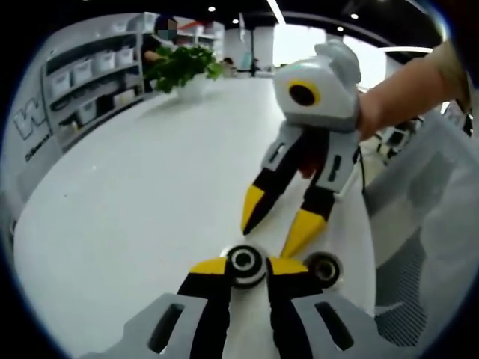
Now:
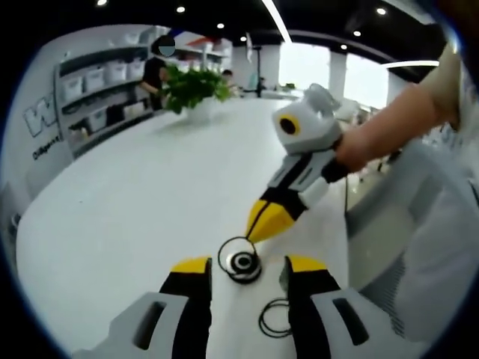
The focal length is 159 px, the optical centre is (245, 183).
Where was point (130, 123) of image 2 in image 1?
[120, 110]
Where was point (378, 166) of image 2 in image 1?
[377, 146]
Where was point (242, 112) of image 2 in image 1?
[237, 90]
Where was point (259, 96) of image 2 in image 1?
[253, 75]
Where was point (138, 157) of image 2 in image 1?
[125, 141]
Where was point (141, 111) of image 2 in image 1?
[132, 98]
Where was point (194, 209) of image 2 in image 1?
[184, 192]
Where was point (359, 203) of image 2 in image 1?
[372, 182]
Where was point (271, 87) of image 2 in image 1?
[265, 67]
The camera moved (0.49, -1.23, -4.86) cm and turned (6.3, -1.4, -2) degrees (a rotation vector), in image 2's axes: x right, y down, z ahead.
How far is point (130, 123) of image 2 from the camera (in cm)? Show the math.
Match in image 1: (120, 110)
Lens distortion: too large to triangulate
Depth by eye ≈ 188.0 cm
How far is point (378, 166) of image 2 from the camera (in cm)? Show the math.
Match in image 1: (377, 146)
Lens distortion: too large to triangulate
Depth by eye ≈ 180.6 cm
